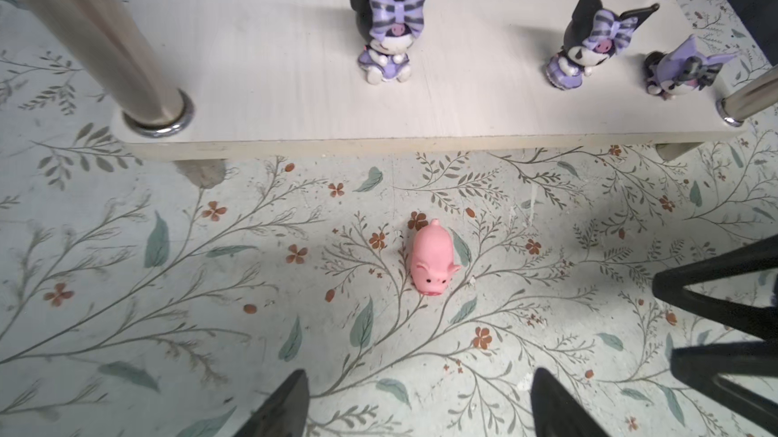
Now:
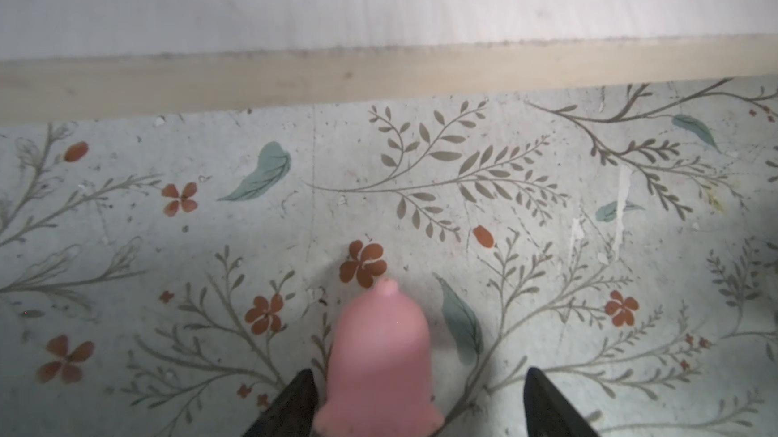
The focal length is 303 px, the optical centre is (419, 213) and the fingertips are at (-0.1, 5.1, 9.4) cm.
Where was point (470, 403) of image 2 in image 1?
[467, 282]
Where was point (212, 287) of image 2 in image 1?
[354, 228]
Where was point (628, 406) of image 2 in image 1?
[537, 288]
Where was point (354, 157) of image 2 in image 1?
[410, 175]
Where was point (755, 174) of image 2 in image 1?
[596, 190]
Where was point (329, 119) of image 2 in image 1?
[398, 157]
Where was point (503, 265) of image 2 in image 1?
[479, 225]
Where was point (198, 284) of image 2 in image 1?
[347, 226]
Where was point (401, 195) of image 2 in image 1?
[432, 192]
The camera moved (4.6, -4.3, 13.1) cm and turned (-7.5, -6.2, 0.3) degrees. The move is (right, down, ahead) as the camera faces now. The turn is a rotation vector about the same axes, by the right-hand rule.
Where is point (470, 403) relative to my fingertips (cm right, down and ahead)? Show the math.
Match in image 1: (467, 282)
Lens distortion: small
Without the rotation = (467, 282) rotated by (7.5, 6.2, -0.3) degrees = (500, 242)
Shift in y = 242 - 403 = -161 px
Pixels from centre = 242 - 213 = 29 px
Depth = (focal length * move down - pixels from centre * move ahead) / shift = (303 * (-4.3) - 29 * 13.1) / (-161) = (-1302.9 - 379.9) / (-161) = -1682.8 / (-161) = 10.5 cm
Right of the camera ≈ 1.8 cm
Down from the camera ≈ 6.2 cm
Offset = (right, down, depth) - fingertips = (1.8, 6.2, 10.5) - (-0.1, 5.1, 9.4) = (1.9, 1.1, 1.1) cm
Between the fingers? maybe
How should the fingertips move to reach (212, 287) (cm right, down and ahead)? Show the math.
Match in image 1: (354, 228)
Lens distortion: small
Without the rotation = (354, 228) rotated by (7.5, 6.2, -0.3) degrees = (388, 189)
Shift in x = 388 - 212 = 176 px
Pixels from centre = 388 - 419 = -31 px
Depth = (focal length * move right - pixels from centre * move ahead) / shift = (303 * 4.6 - (-31) * 13.1) / 176 = (1393.8 - (-406.1)) / 176 = 1799.9 / 176 = 10.2 cm
Right of the camera ≈ -7.0 cm
Down from the camera ≈ 2.3 cm
Offset = (right, down, depth) - fingertips = (-7.0, 2.3, 10.2) - (-0.1, 5.1, 9.4) = (-6.9, -2.8, 0.8) cm
Between the fingers? no
